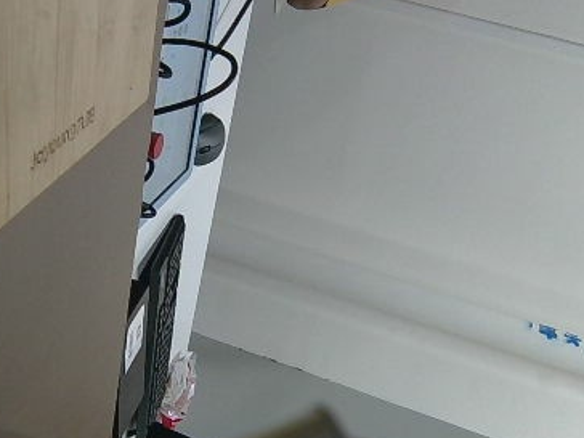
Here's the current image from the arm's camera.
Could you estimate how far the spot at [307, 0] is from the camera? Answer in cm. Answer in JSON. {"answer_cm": 213.4}
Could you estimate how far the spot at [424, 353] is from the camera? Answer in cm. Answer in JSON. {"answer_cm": 247.5}
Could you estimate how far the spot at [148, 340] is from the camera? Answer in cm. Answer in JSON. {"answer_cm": 113.2}
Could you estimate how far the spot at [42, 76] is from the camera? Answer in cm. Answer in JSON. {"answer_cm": 34.6}
